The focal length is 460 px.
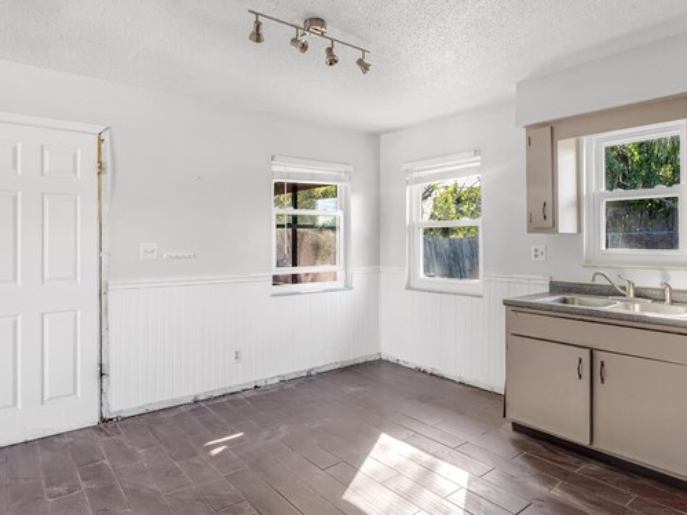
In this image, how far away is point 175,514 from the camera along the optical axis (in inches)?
91.2

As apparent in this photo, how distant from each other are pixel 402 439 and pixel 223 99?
2987mm

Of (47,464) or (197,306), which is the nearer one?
(47,464)

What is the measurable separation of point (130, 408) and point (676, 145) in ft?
14.1

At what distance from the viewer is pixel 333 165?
4.71 meters

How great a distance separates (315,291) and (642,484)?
302 cm

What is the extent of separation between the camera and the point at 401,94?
362 cm

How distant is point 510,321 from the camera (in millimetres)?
3167

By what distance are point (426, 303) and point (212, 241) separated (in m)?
2.13

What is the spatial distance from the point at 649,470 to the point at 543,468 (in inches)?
21.8

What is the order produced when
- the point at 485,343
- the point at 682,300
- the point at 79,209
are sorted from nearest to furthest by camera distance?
the point at 682,300 < the point at 79,209 < the point at 485,343

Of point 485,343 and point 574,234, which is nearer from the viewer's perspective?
point 574,234

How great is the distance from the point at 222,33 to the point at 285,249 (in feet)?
7.34

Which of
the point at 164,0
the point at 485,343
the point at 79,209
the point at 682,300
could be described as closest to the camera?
the point at 164,0

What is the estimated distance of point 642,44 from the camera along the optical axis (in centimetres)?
267

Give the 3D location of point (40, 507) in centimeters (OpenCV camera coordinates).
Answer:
(-151, 125, 242)

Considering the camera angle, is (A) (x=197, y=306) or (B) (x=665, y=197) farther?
(A) (x=197, y=306)

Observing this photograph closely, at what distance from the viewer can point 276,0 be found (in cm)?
222

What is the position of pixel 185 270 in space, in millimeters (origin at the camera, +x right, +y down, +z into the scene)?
(-1284, 104, 3827)

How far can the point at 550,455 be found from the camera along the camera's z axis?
281 centimetres

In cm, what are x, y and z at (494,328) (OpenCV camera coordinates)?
(131, 61, 395)

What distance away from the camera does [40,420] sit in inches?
128

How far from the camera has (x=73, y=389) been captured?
337 cm
